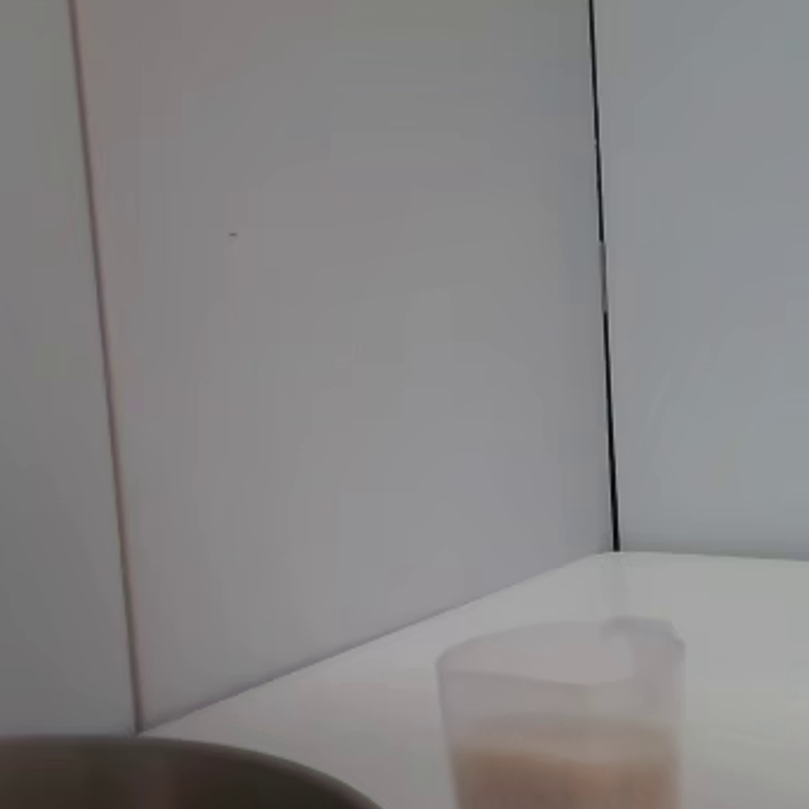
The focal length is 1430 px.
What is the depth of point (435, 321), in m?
0.777
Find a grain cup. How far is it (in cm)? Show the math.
Position in the image: (564, 713)
Opposite edges: (456, 786), (678, 786)
Size in pixels = 678 - 456 = 222 px
Real size: about 5.9 cm
Distance = focal length * real size / size in pixels = 1430 * 5.9 / 222 = 38.0 cm
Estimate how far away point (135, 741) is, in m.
0.323
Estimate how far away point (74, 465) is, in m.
0.578
